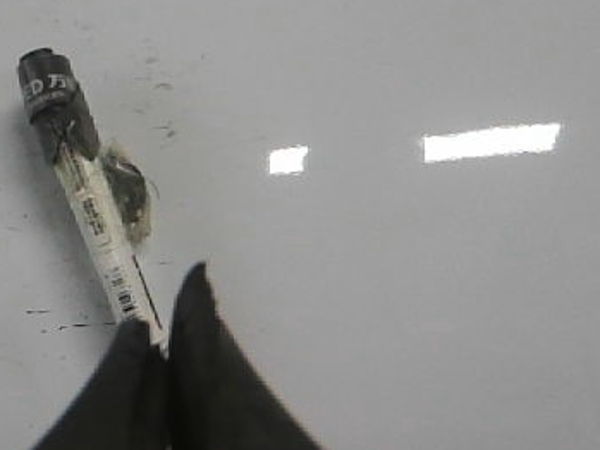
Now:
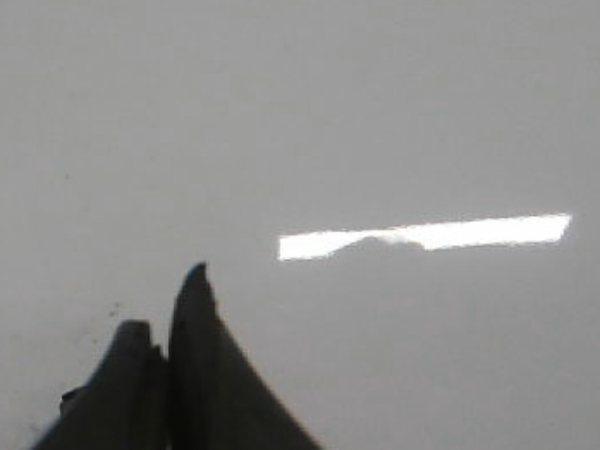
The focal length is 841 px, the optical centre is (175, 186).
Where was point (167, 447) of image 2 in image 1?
on the gripper
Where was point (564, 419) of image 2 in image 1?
[559, 86]
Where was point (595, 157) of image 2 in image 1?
out of view
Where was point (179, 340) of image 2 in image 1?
on the gripper
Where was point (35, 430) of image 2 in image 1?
out of view
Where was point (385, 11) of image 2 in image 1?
out of view
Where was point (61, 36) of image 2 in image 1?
out of view
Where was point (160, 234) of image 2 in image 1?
out of view
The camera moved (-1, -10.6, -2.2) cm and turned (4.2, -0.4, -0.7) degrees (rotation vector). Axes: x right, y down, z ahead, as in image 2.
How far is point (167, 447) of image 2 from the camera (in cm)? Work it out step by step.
In image 1: it moves with the camera, so can't triangulate
Depth ≈ 10.4 cm
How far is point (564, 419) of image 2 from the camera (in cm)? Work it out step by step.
In image 1: (559, 86)
Lens distortion: small
Corrected for the turn = (559, 86) rotated by (-4.2, 0.4, 0.7) degrees = (565, 153)
Shift in y = 153 - 419 = -266 px
Pixels from centre = 153 - 186 = -33 px
Depth = (focal length * move down - pixels from centre * move ahead) / shift = (841 * (-10.6) - (-33) * (-2.2)) / (-266) = (-8914.6 - 72.6) / (-266) = -8987.2 / (-266) = 33.8 cm
